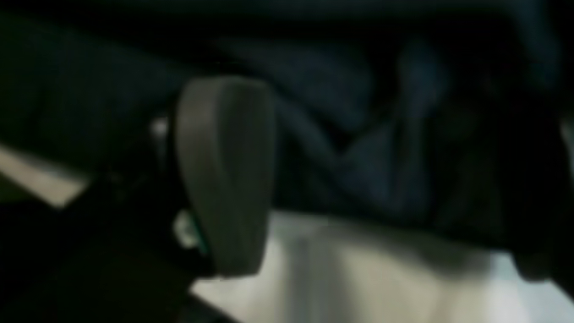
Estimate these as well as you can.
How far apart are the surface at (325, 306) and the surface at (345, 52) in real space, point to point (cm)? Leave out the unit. 7.2
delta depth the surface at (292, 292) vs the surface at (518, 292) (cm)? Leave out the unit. 2.6
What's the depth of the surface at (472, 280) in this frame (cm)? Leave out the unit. 11.9
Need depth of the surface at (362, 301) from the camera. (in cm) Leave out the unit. 13.1
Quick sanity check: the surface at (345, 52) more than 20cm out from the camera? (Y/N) N
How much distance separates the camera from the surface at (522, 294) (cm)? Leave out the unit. 11.4
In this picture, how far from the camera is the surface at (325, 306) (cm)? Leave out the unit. 13.6
